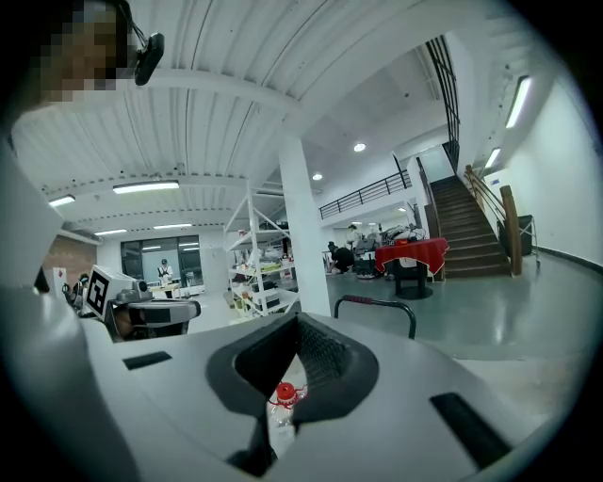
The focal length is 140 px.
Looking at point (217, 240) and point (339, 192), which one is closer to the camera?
point (217, 240)

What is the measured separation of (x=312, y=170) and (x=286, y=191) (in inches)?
254.36

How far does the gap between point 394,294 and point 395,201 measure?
5.240 m

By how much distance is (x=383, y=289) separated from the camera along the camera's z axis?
2245 mm

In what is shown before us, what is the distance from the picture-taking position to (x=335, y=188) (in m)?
8.074

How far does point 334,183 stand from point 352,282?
6.804 m

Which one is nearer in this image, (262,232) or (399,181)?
(262,232)

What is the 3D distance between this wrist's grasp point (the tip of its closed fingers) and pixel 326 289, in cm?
154.0

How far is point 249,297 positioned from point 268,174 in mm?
2108

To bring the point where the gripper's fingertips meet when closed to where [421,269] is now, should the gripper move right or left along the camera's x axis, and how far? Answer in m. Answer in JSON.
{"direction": "right", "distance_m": 1.807}

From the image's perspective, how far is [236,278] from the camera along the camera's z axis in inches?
226.18

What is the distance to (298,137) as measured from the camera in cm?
163.6

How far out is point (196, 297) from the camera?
4.595 metres

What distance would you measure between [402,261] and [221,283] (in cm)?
605.6

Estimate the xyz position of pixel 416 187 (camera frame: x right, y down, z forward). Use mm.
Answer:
(2137, -1016, 2045)

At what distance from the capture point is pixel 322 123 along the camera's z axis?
4169 mm

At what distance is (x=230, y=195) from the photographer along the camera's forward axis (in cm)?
341.7

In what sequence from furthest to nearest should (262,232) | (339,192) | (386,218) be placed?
(339,192) → (386,218) → (262,232)

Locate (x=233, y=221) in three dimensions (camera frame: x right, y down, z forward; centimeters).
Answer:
(-108.8, -37.2, 224.4)

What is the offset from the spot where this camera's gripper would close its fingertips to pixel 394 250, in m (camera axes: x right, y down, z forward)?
(1.179, 0.032, 1.450)

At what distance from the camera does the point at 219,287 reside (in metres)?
5.233

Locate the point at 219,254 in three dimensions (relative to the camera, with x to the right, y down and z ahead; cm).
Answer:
(-324.4, 43.6, 539.3)

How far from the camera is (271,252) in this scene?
5.462ft

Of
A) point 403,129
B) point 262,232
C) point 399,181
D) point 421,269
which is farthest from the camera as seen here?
point 399,181

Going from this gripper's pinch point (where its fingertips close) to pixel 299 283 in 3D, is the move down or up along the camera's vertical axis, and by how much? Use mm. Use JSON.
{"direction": "down", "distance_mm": 392}

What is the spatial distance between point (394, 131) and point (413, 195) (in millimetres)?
2792

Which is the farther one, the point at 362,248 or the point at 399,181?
the point at 399,181
